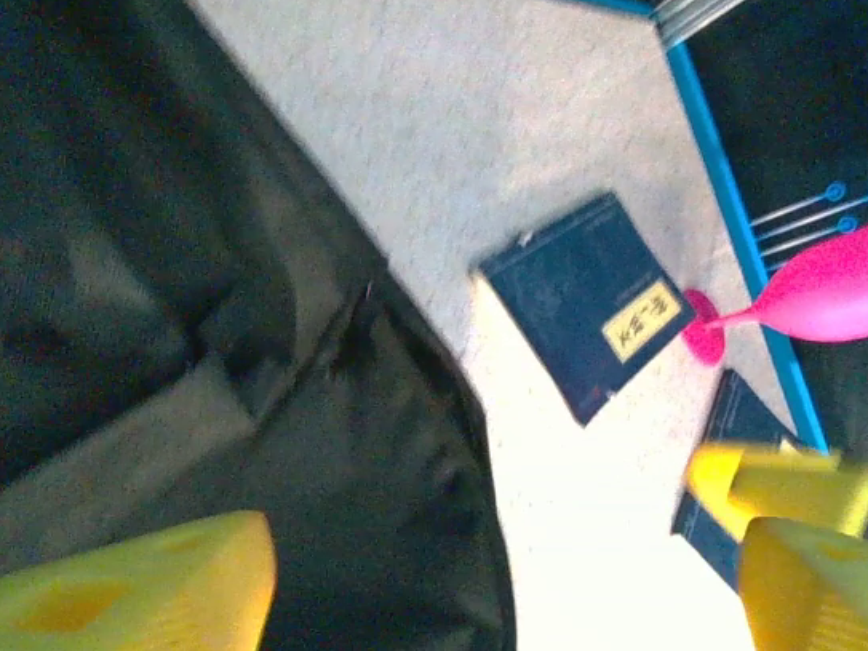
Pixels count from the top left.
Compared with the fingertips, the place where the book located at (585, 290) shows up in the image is higher.
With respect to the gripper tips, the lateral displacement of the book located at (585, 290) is 6 centimeters right.
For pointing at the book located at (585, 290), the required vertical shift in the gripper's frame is down.
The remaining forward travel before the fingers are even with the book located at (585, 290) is 36 centimeters.
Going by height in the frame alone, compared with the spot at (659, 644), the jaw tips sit higher.
